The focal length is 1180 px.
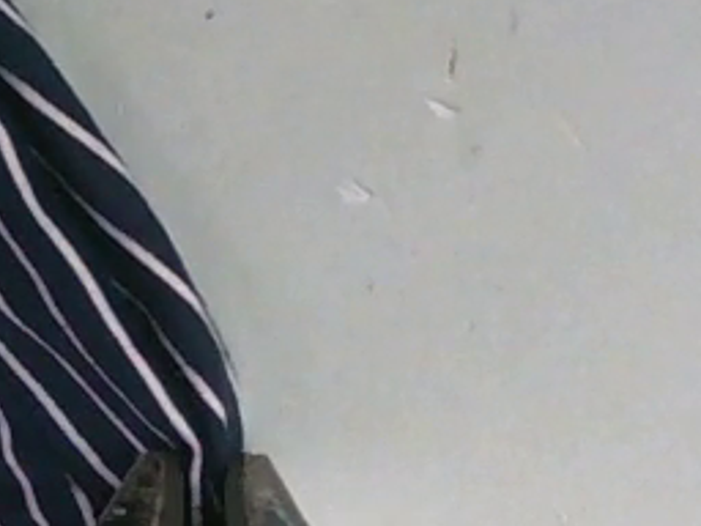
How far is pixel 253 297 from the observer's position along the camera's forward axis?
14.0 centimetres

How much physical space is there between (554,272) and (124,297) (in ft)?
0.164

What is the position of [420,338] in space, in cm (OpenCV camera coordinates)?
(0.8, 0.9, 13.9)

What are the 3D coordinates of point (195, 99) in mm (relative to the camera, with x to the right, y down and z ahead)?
(-17, -18, 130)

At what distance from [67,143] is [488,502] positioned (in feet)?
0.221

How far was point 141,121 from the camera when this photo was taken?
0.433 ft

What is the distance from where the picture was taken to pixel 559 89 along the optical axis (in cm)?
12.4

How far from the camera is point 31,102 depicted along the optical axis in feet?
0.427

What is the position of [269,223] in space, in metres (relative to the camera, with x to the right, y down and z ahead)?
(-0.010, -0.004, 0.135)

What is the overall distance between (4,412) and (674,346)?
0.082 metres

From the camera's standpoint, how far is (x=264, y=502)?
122mm

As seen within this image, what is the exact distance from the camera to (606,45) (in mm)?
121

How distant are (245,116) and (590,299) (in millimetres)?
43

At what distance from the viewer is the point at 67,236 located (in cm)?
13.6

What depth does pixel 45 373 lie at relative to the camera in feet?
0.473

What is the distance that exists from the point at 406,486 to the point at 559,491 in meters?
0.019

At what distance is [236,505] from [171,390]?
21 mm

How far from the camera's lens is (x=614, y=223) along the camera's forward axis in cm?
12.9
